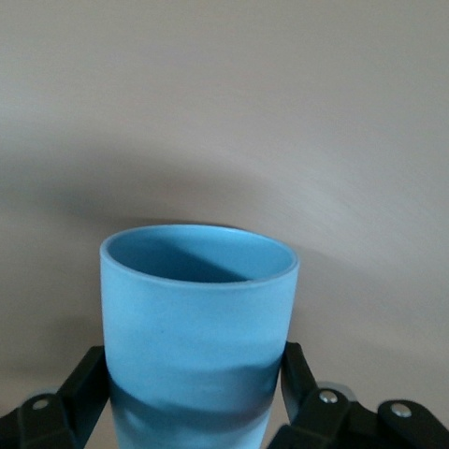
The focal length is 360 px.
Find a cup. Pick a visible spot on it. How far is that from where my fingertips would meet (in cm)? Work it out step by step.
Where the fingertips would meet: pixel (195, 357), depth ≈ 16.4 cm
Cup: pixel (196, 296), depth ≈ 11.2 cm
Forward = object depth − fingertip depth = 11.2 − 16.4 = -5.2 cm
Right of the fingertips ≈ 0.4 cm
Down from the fingertips ≈ -3.8 cm
Straight-line distance = √(forward² + right² + down²) = √((-5.2)² + 0.4² + (-3.8)²) = 6.5 cm
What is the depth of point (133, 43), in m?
0.168
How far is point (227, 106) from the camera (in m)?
0.171
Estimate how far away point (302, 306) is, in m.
0.179
